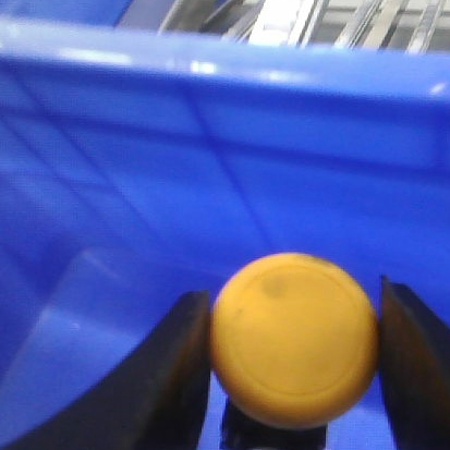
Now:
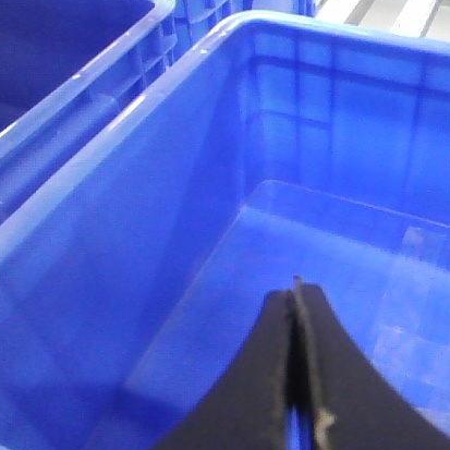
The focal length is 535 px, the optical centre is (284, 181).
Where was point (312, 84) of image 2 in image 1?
[39, 136]
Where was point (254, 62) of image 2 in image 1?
out of view
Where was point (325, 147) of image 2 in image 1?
[131, 215]
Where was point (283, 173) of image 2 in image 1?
[104, 241]
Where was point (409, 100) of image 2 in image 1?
[204, 158]
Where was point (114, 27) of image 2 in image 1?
out of view
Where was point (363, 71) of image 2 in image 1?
[97, 115]
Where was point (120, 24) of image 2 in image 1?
out of view
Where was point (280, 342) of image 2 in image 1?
on the gripper
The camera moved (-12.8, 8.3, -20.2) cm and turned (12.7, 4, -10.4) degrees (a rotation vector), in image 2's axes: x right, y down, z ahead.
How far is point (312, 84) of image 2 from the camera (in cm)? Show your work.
In image 1: (39, 136)
Lens distortion: small
Without the rotation = (39, 136) rotated by (-12.7, -4, 10.4) degrees = (-5, 206)
Shift in x = -5 - 312 = -317 px
Pixels from centre = -5 - 284 = -289 px
Depth = (focal length · move right - pixels from centre · move ahead) / shift = (535 · (-12.8) - (-289) · (-20.2)) / (-317) = (-6848 - 5837.8) / (-317) = -12685.8 / (-317) = 40.0 cm
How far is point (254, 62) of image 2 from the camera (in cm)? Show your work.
In image 1: out of view, so can't triangulate
Depth ≈ 40.7 cm
